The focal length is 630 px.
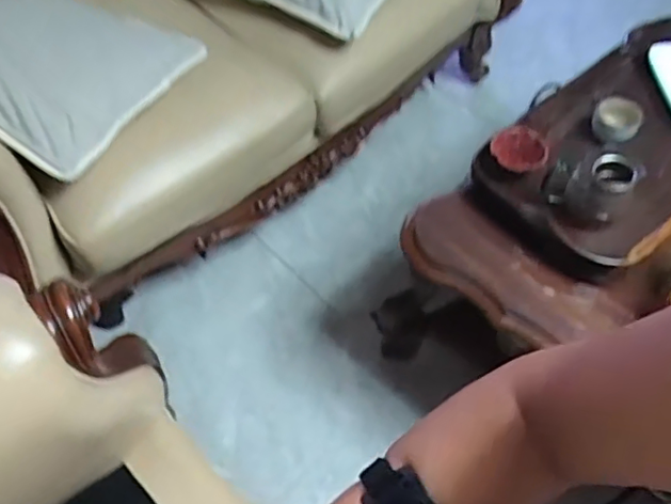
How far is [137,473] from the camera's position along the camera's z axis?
1.023 metres

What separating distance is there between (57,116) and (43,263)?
0.874ft

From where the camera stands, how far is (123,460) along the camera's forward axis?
1.047 meters

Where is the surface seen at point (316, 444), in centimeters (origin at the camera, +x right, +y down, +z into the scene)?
(-4.4, 43.2, 140.5)

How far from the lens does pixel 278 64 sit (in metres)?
1.350

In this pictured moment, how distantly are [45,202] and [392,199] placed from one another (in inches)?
39.55

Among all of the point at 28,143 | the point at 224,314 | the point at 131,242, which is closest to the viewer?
the point at 28,143

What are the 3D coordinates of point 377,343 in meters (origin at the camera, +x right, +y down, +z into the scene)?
(0.101, 0.225, 1.559)

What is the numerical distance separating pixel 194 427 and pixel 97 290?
0.386m

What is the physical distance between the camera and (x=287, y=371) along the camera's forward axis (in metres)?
1.494

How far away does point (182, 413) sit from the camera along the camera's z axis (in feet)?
4.515

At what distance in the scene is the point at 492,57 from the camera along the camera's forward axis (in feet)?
6.668

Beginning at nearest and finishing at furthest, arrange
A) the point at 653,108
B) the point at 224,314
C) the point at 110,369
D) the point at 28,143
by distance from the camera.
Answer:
the point at 110,369 → the point at 28,143 → the point at 653,108 → the point at 224,314

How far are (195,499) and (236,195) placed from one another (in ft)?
2.231

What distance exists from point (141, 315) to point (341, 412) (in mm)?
522

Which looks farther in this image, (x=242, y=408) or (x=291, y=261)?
(x=291, y=261)

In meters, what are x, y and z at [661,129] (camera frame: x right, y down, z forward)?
(0.563, -0.211, 1.143)

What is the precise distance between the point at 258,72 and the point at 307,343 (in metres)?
0.652

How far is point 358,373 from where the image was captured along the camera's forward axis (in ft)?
5.041

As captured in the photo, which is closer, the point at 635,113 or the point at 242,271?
the point at 635,113

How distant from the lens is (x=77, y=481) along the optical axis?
1.010 metres

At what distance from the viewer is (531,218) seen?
1.076 metres
